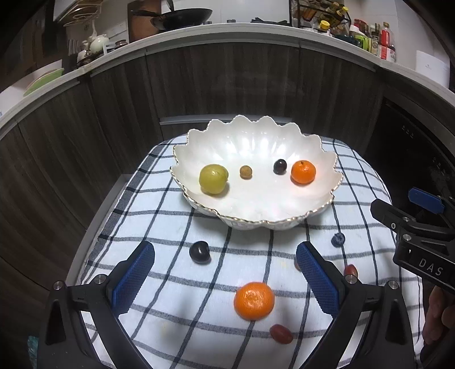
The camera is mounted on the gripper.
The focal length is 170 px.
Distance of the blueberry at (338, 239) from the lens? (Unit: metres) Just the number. 0.210
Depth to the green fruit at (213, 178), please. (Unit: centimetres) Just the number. 26.2
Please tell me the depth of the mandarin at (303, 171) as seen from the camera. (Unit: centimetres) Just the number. 28.0
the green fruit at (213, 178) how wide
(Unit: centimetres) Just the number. 4.4
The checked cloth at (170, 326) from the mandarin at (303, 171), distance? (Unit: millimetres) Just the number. 306
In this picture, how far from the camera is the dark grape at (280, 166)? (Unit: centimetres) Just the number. 31.0
